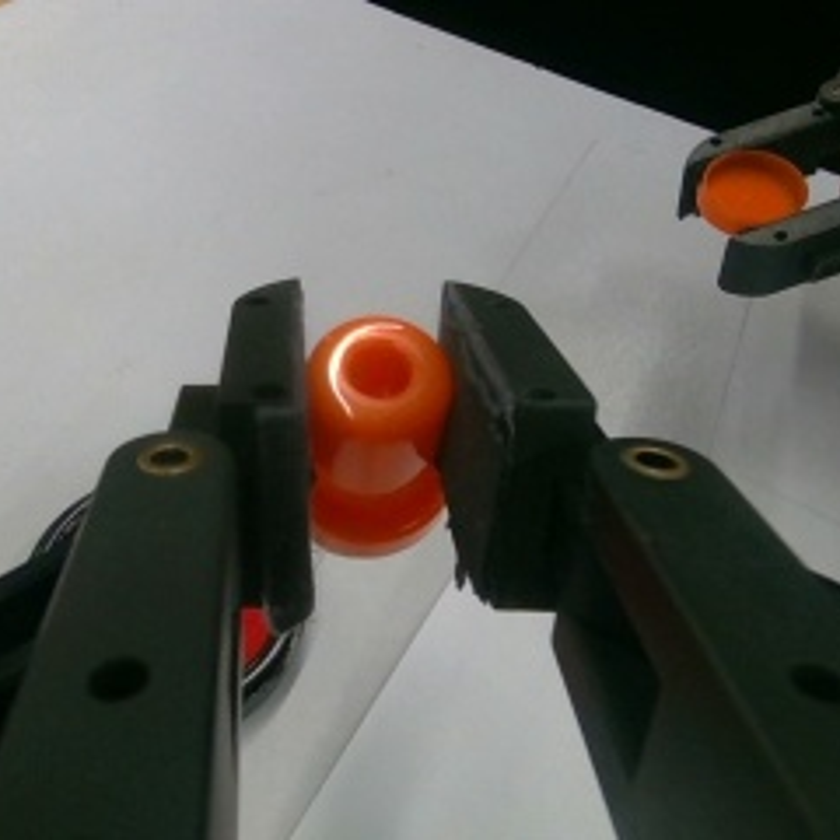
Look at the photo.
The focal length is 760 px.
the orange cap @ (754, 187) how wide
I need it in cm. 2.8
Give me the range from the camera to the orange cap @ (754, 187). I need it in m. 0.210
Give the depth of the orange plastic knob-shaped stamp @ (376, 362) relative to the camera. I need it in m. 0.096
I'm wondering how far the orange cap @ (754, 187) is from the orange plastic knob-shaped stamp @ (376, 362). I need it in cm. 17.1
